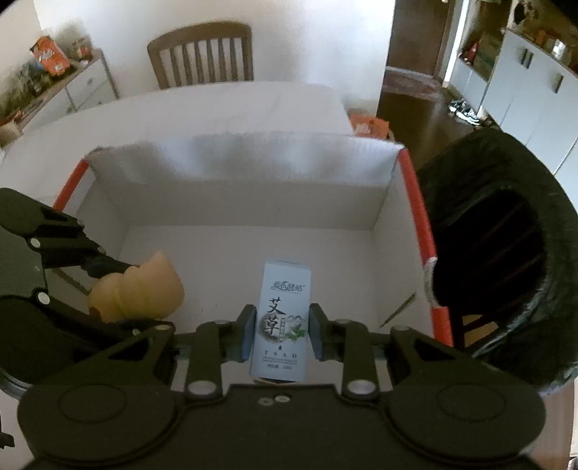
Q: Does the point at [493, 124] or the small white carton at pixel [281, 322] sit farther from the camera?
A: Comparing the point at [493, 124] with the small white carton at pixel [281, 322], the object at greater depth is the point at [493, 124].
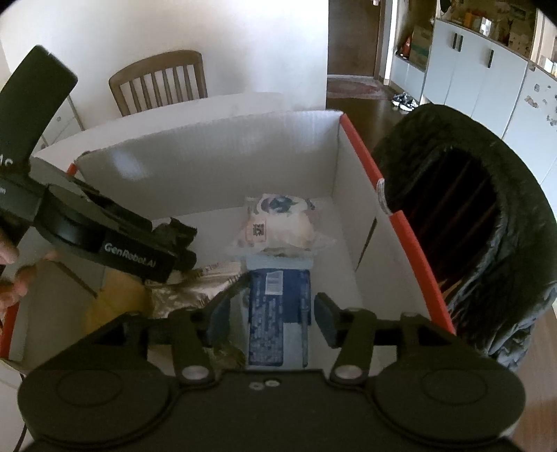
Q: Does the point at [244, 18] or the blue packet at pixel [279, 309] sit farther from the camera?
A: Comparing the point at [244, 18] with the blue packet at pixel [279, 309], the object at greater depth is the point at [244, 18].
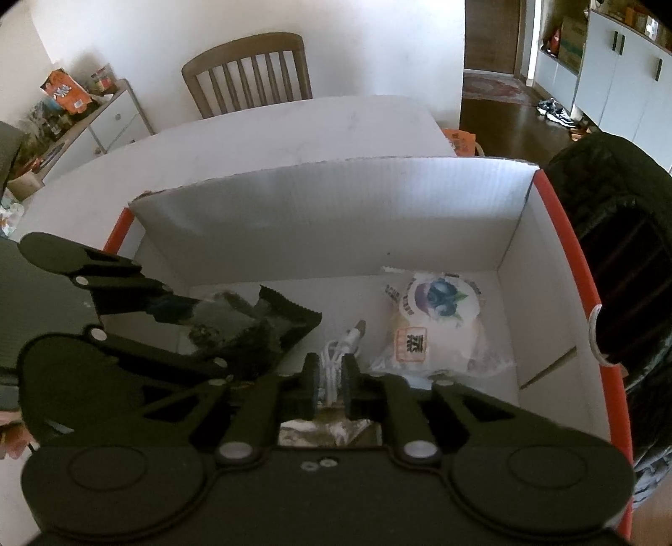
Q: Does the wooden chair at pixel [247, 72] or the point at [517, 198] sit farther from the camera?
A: Comparing the wooden chair at pixel [247, 72] with the point at [517, 198], the object at greater depth is the wooden chair at pixel [247, 72].
